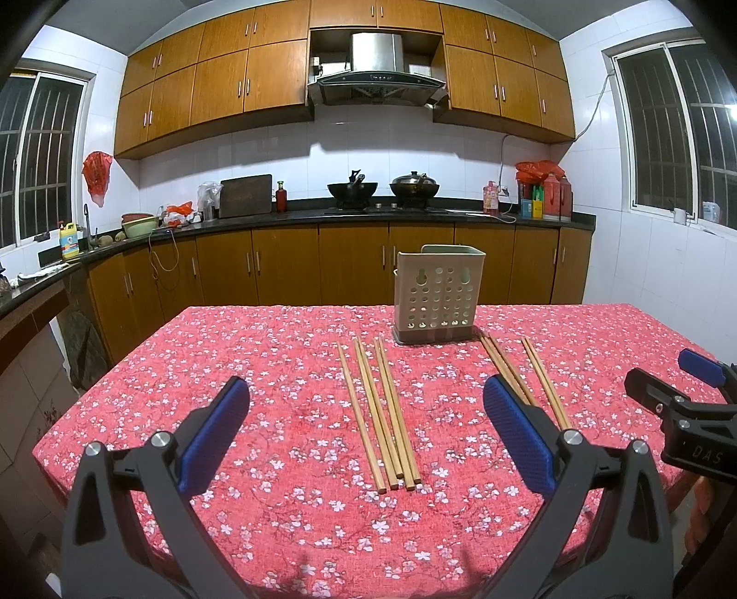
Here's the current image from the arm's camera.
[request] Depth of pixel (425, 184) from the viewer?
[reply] 156.3 cm
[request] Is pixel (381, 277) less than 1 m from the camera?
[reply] Nope
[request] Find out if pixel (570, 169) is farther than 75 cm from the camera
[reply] Yep
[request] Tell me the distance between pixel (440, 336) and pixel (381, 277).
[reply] 112.7 cm
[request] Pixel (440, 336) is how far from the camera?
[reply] 42.3 cm
